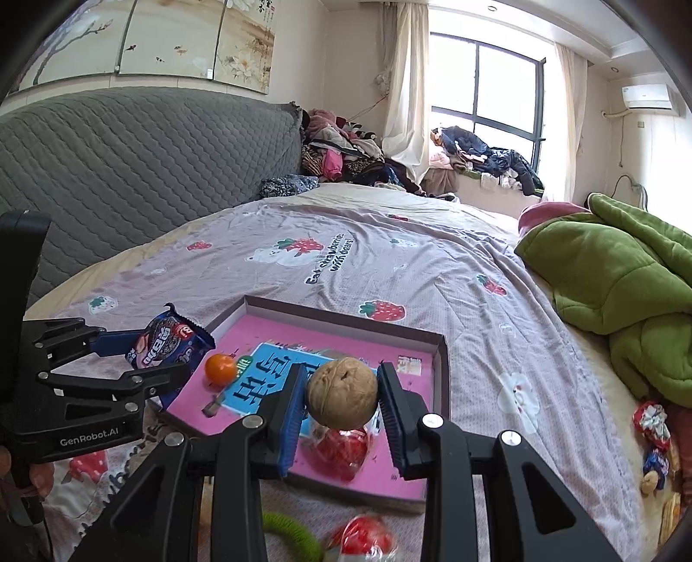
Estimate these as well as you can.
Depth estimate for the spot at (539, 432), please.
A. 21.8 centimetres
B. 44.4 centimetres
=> A
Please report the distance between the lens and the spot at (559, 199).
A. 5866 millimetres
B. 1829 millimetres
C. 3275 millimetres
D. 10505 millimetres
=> B
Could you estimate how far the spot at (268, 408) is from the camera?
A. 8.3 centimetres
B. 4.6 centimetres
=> A
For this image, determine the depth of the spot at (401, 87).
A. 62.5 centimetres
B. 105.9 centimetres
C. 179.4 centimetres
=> C
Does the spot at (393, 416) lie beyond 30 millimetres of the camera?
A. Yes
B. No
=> A
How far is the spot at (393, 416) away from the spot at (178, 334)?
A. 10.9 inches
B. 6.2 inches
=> B
